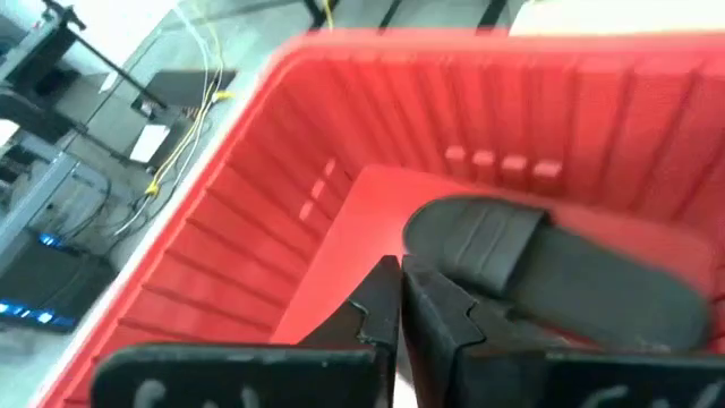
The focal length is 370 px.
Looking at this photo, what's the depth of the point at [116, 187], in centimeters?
about 264.0 centimeters
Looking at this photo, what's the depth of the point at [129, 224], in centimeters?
about 246.8 centimeters
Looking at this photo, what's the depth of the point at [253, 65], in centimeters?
about 280.0 centimeters
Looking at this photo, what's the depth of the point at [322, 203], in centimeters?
about 47.4 centimeters
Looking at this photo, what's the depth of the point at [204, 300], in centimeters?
about 35.8 centimeters
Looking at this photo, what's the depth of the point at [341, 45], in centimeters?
about 34.8 centimeters
